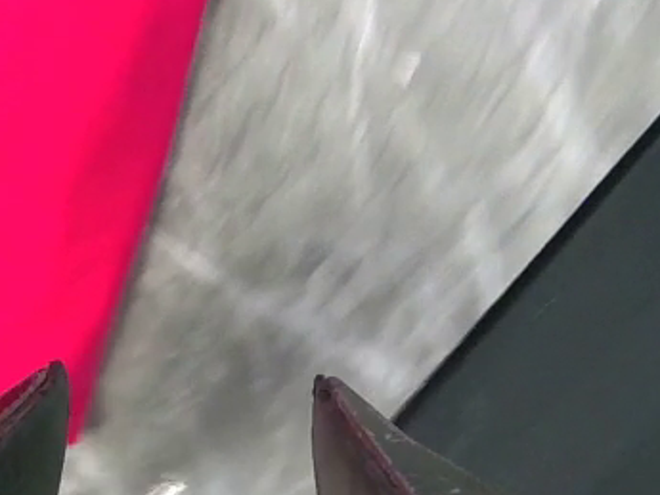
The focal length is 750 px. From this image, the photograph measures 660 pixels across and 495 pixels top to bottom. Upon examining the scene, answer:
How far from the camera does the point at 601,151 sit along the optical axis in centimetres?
26.7

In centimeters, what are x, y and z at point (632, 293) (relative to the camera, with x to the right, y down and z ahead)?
(9.9, 1.6, 26.5)

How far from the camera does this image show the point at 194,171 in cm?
22.8

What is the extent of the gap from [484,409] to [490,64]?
112 millimetres

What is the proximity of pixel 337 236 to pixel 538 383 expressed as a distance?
0.083m

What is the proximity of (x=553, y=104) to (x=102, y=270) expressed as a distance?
0.515 ft

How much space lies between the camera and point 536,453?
252mm

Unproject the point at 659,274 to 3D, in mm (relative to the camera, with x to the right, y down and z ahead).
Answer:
(109, 10, 268)

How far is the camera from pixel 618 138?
26.9cm

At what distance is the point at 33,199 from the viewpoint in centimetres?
20.4

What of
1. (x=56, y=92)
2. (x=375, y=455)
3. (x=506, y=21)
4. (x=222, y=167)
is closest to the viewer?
(x=375, y=455)

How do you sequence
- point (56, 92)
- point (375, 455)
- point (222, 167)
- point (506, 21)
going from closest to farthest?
point (375, 455)
point (56, 92)
point (222, 167)
point (506, 21)

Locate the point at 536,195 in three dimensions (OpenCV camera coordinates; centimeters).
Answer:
(6.6, -1.6, 25.9)

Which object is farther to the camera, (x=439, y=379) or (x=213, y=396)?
(x=439, y=379)

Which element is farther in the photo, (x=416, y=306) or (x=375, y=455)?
(x=416, y=306)

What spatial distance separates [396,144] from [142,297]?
94 mm

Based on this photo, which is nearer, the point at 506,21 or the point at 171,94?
the point at 171,94

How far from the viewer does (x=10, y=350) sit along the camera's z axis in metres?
0.201

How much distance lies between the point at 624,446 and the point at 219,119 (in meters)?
0.171

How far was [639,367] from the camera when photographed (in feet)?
0.867

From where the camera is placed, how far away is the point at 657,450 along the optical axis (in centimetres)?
26.3

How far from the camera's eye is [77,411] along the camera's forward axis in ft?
0.690

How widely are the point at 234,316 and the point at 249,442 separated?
0.130ft
